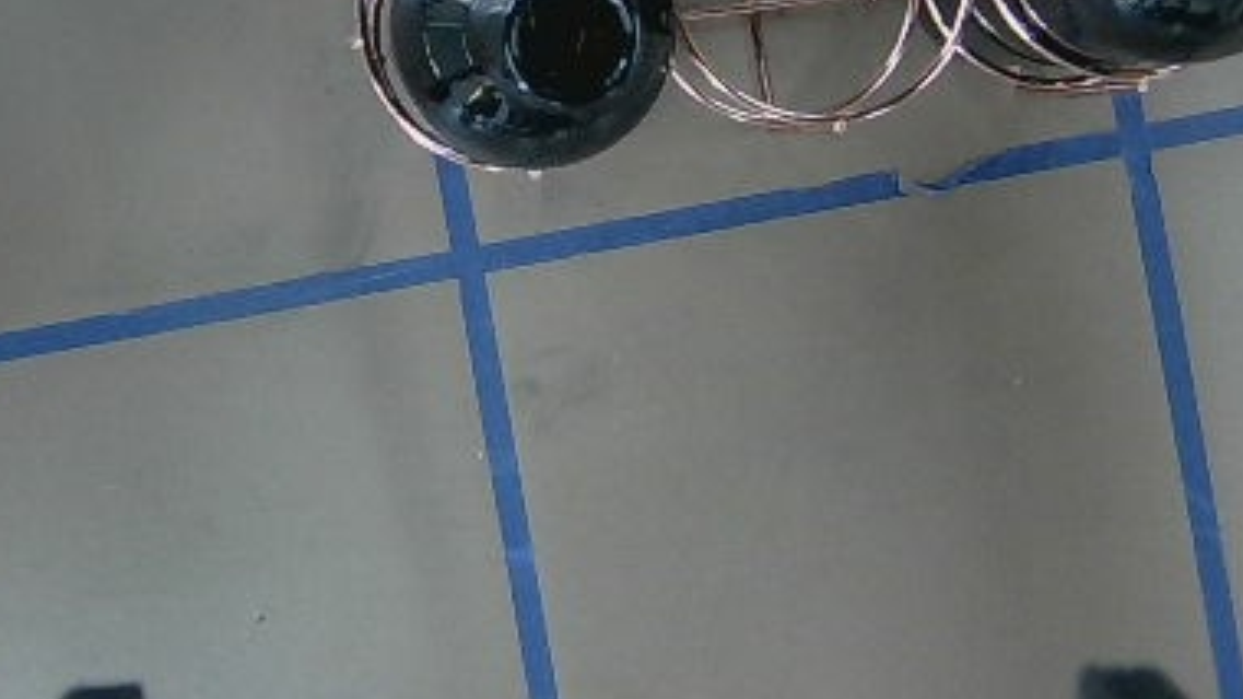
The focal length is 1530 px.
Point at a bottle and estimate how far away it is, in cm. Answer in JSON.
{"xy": [529, 1], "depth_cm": 27.8}
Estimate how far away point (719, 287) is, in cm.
53.4
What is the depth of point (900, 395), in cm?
53.3
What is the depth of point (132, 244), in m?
0.53
